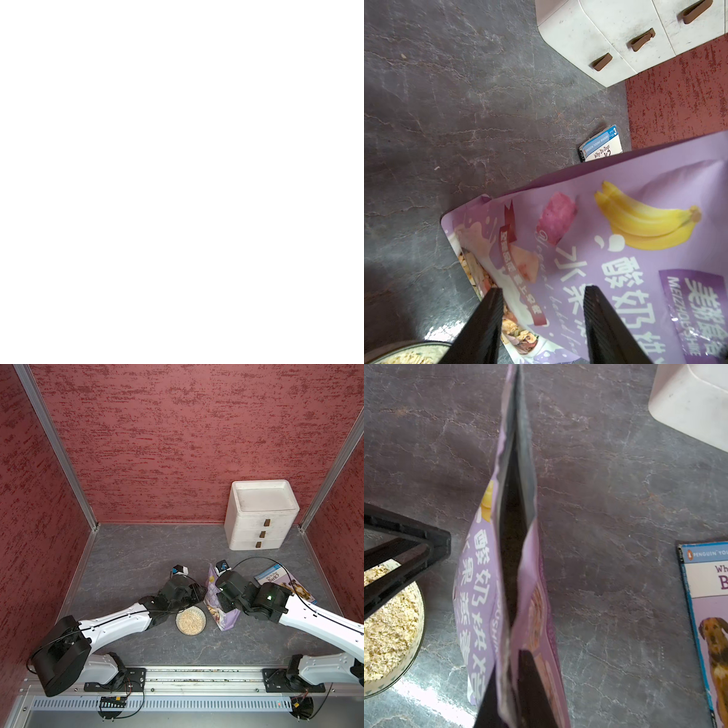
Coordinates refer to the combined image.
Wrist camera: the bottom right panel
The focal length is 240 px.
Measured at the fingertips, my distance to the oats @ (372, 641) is 18.7 cm.
